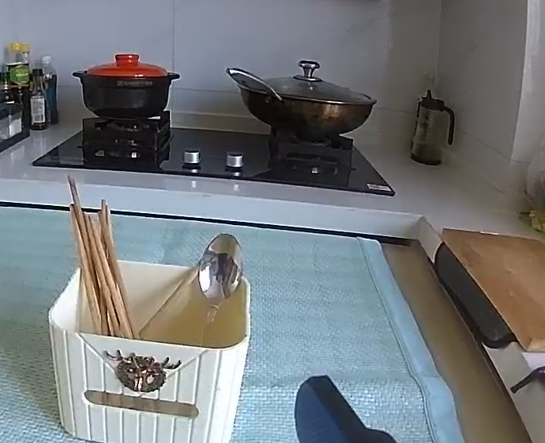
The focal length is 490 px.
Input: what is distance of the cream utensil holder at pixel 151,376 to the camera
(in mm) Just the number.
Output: 353
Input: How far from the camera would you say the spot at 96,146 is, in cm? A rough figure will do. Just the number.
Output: 104
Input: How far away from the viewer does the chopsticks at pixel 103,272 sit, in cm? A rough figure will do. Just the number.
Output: 43
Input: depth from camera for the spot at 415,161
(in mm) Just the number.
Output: 1307
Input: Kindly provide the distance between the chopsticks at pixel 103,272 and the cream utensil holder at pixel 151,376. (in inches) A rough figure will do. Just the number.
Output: 5
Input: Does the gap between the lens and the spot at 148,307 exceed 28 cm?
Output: Yes.
